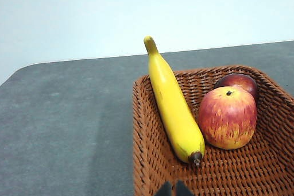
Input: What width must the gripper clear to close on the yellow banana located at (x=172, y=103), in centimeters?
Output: 3.9 centimeters
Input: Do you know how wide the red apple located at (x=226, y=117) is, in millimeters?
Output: 70 millimeters
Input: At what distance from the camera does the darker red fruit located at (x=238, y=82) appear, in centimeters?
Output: 35.1 centimeters
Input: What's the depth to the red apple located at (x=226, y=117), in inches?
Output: 11.5 inches
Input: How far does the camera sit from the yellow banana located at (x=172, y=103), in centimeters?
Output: 33.4 centimeters
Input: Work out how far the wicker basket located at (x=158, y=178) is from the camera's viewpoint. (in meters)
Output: 0.250 meters
